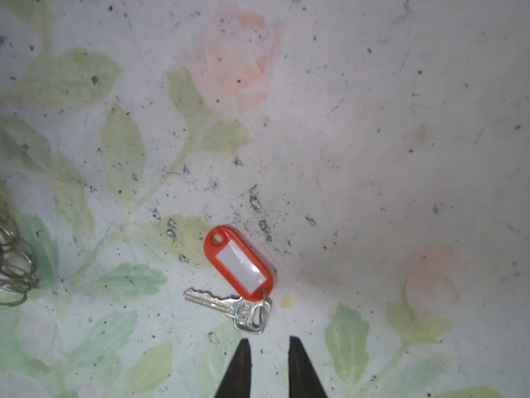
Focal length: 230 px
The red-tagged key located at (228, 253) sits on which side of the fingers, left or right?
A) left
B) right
A) left
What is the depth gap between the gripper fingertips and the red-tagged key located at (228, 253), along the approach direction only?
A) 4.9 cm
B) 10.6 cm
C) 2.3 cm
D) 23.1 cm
A) 4.9 cm
